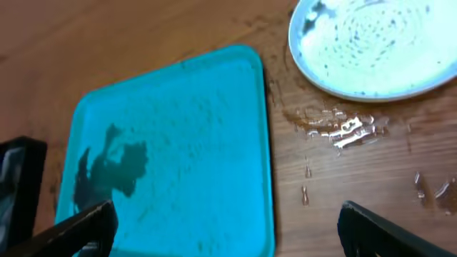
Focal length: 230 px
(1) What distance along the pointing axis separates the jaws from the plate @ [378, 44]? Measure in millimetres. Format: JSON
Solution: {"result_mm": 191}
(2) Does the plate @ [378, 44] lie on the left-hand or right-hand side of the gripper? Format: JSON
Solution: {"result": "right"}
